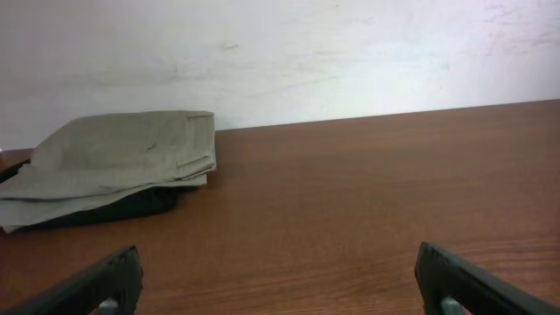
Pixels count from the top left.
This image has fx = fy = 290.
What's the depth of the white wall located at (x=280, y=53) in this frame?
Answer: 22.0 in
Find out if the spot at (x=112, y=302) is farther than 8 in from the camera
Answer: Nope
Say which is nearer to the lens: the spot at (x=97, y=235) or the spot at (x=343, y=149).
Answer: The spot at (x=97, y=235)
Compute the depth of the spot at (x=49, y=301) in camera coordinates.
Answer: 2.4 in
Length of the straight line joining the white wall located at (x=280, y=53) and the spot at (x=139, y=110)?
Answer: 12.3 in
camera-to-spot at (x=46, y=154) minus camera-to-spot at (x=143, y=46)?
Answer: -3.9 in
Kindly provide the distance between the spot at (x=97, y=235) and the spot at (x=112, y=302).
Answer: 13.2 in
